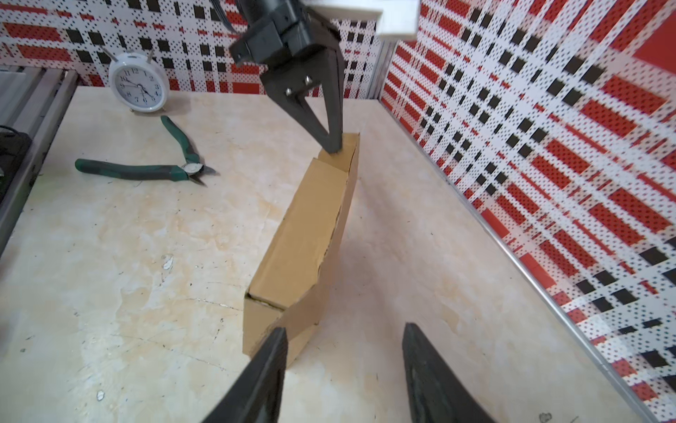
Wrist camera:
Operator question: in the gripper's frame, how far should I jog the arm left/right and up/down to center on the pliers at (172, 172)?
left 261 mm, then down 35 mm
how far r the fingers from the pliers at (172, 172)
394 mm
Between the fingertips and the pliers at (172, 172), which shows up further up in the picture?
the pliers at (172, 172)
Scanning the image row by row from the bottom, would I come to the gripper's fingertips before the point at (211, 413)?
no
